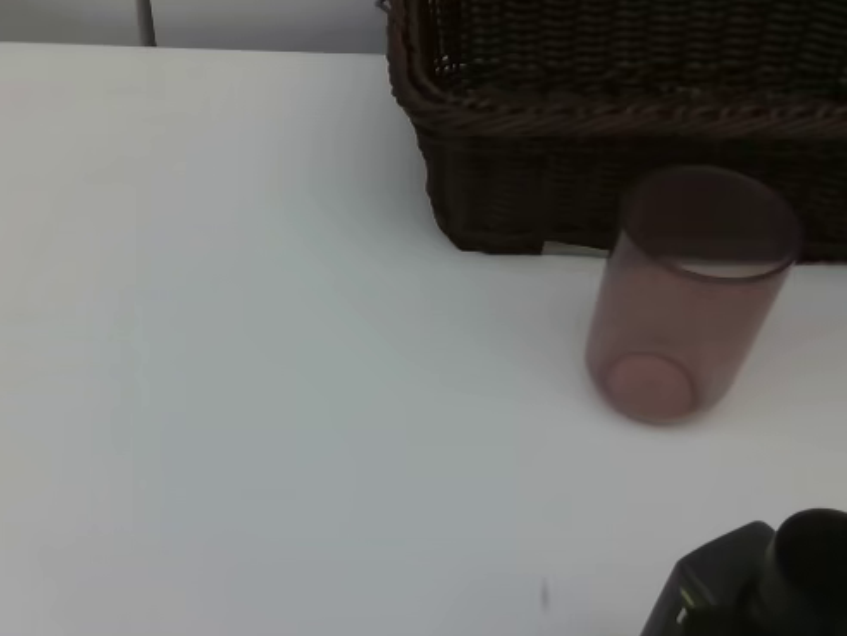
Query: is the cup over 1 in wide
Write 1 for yes and 0 for no.
Result: 1
Query: What's farther from the viewpoint: the dark basket or the pump bottle?
Result: dark basket
Query: From end to end, how long is the cup in inches? Leave out the unit.
Result: 4.3
